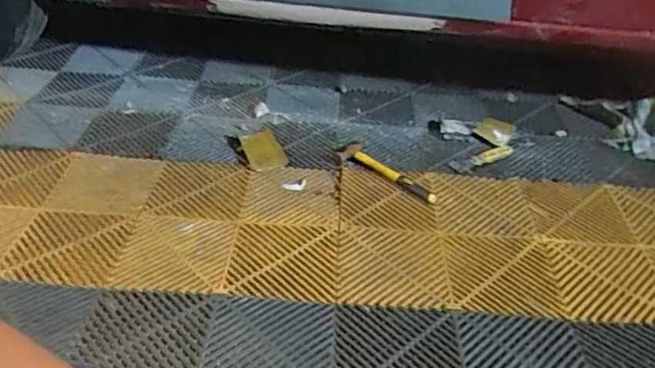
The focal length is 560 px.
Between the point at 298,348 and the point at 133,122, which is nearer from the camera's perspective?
the point at 298,348

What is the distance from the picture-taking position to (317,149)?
4.345 ft

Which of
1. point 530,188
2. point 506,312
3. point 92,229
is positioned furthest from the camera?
point 530,188

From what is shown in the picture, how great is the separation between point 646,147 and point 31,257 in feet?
4.43

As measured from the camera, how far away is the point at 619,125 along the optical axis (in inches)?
55.99

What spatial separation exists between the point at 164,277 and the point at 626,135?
114.0 cm

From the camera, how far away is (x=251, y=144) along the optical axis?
134.0 cm

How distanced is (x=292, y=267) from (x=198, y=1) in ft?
2.19

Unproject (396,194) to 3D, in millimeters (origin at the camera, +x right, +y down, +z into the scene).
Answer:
(146, 22, 1190)

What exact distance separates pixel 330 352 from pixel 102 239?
1.589 feet

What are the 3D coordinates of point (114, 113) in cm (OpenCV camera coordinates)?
(-52.4, -17.3, 137.9)

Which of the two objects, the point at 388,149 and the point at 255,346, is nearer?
the point at 255,346

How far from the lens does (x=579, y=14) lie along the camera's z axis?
1288 mm

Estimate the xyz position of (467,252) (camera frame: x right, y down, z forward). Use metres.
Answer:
(0.267, 0.132, 1.071)

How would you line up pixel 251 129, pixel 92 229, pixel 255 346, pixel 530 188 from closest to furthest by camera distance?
pixel 255 346 < pixel 92 229 < pixel 530 188 < pixel 251 129

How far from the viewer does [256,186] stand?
3.921 ft

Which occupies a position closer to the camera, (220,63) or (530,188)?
(530,188)

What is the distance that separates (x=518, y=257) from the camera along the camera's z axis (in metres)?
1.06

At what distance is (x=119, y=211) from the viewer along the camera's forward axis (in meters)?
1.10

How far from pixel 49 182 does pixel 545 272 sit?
100.2cm

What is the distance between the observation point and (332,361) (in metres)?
0.85

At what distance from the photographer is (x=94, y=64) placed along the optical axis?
1.60 m

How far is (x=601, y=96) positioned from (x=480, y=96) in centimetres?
32.0
